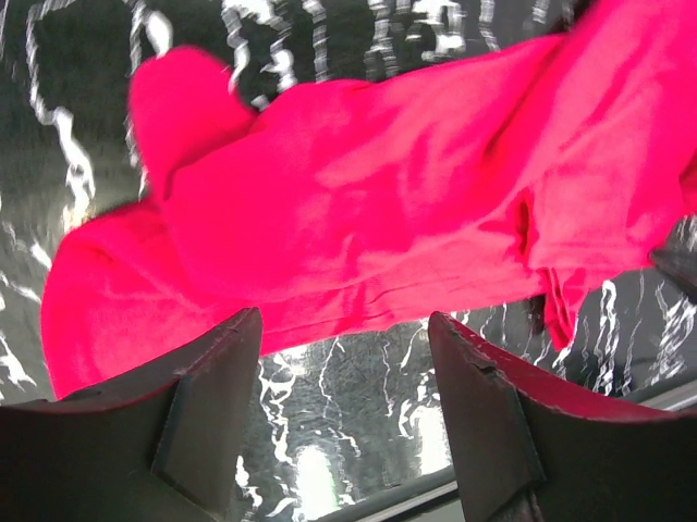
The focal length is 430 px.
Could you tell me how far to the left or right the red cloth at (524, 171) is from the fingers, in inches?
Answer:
4.6 in right.
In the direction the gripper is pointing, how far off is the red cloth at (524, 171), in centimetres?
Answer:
About 15.0 cm.
